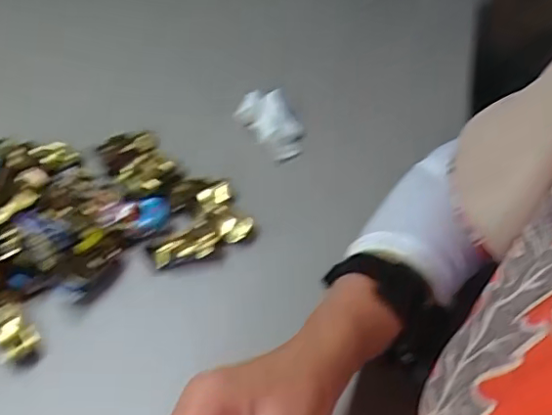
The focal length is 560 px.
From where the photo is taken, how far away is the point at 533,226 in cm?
29.7

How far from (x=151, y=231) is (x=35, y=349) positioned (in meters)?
0.139

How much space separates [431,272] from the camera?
1.250 feet

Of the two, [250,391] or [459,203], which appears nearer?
[250,391]

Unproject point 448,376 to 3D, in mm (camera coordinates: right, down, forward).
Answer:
(91, 89, 300)

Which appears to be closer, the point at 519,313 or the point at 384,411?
the point at 519,313

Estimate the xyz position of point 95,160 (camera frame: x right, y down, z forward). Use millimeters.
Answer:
(-193, -51, 592)

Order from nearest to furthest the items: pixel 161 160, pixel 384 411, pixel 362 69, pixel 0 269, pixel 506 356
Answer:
pixel 506 356
pixel 384 411
pixel 0 269
pixel 161 160
pixel 362 69

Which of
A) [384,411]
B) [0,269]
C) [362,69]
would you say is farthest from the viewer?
[362,69]

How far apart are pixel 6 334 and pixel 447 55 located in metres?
0.824

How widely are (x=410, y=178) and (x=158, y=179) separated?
0.260 meters

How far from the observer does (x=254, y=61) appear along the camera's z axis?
96.9 cm

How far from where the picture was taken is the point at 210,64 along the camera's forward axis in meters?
0.736

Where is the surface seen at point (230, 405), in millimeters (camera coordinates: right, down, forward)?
(-23, 97, 274)

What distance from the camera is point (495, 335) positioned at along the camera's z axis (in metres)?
0.286

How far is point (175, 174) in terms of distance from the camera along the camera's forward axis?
57.3cm

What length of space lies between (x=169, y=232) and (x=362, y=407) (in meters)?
0.241

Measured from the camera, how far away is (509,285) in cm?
31.7

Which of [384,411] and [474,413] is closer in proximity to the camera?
[474,413]

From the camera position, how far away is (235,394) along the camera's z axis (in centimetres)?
27.7

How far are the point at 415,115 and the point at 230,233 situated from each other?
0.549 metres

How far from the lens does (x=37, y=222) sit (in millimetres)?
482

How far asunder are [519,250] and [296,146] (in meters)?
0.333
